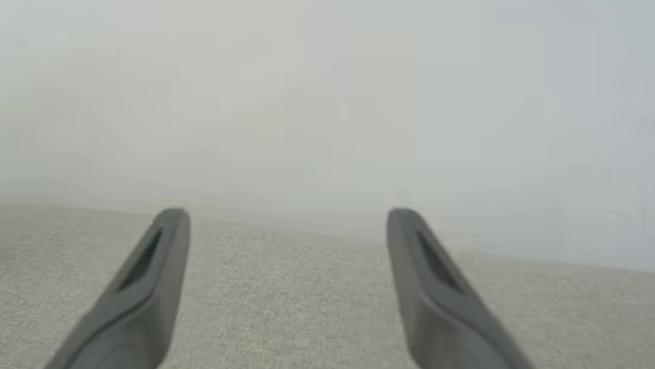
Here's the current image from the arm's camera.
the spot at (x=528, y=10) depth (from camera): 18.4 in
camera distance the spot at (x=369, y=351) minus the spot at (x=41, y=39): -11.0 in
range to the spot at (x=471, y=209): 21.7 in
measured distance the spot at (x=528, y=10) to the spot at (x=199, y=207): 16.1 in
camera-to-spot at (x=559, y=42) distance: 18.6 in
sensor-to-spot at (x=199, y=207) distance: 23.8 in
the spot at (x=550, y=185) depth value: 20.7 in
